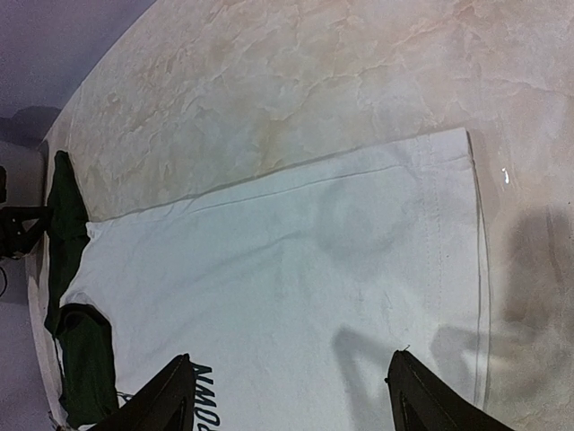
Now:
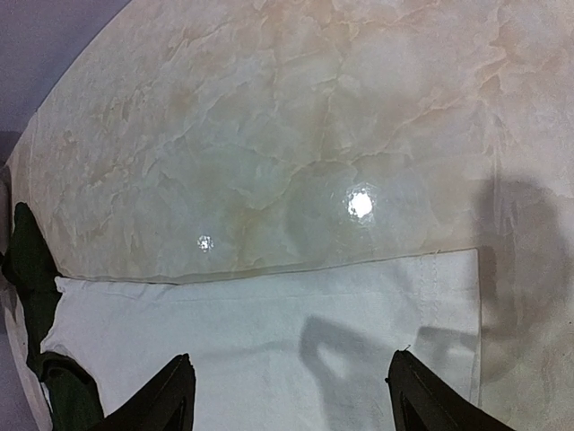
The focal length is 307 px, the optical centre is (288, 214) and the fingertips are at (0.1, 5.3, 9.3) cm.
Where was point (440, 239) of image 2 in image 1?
[433, 125]
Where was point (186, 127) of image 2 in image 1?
[223, 68]
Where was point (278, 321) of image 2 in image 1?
[293, 211]
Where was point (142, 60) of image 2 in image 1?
[186, 25]
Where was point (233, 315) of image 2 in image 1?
[252, 213]
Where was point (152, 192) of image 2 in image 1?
[188, 124]
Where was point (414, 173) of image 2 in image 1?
[408, 77]
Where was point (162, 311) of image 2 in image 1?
[186, 223]
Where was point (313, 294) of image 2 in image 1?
[325, 179]
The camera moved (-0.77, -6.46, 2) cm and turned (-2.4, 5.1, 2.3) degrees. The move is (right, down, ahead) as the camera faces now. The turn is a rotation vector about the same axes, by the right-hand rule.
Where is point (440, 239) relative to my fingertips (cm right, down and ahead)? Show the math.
Match in image 1: (433, 125)
Lens distortion: too large to triangulate
Estimated depth ≈ 12.4 cm
Right of the camera ≈ 6.7 cm
Down from the camera ≈ 1.1 cm
From the fingertips = (right, down, depth) - fingertips = (6.7, 1.1, 12.4) - (0.1, 5.3, 9.3) = (6.6, -4.2, 3.1) cm
Between the fingers? no
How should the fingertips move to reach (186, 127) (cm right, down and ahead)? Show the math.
Match in image 1: (223, 68)
Lens distortion: too large to triangulate
Estimated depth ≈ 19.1 cm
Right of the camera ≈ -6.8 cm
Down from the camera ≈ -5.8 cm
From the fingertips = (right, down, depth) - fingertips = (-6.8, -5.8, 19.1) - (0.1, 5.3, 9.3) = (-6.9, -11.1, 9.8) cm
Between the fingers? no
